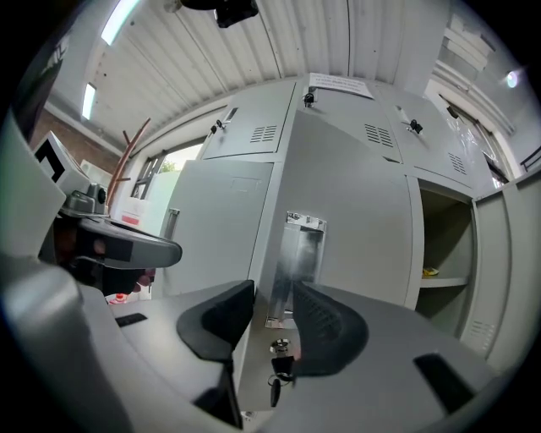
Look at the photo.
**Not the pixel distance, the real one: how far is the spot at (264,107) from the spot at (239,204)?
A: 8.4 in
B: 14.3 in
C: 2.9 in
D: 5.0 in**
B

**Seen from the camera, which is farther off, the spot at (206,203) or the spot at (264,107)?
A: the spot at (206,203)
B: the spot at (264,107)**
B

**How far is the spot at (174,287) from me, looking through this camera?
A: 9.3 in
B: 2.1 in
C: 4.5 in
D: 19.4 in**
A

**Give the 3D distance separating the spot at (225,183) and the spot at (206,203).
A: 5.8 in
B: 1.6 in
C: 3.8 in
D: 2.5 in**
D

